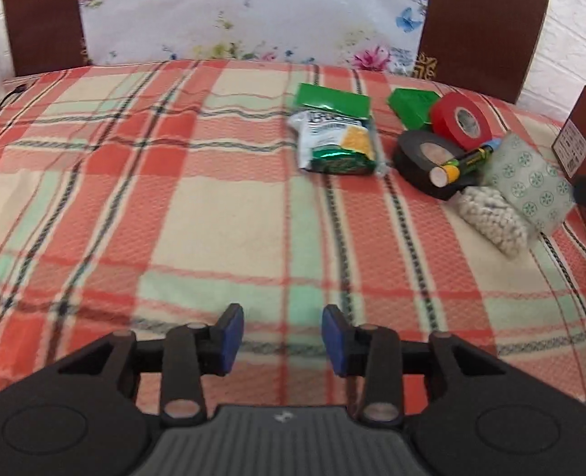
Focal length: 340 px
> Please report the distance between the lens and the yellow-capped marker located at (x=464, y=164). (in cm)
About 22.6cm.
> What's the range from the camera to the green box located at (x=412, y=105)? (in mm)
Close to 296mm.
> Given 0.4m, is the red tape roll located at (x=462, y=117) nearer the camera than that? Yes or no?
yes
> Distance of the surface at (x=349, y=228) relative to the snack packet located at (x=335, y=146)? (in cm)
Roughly 6.0cm.
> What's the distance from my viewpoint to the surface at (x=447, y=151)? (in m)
Somewhere near 0.258m.
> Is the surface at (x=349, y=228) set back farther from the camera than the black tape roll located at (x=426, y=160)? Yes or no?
no
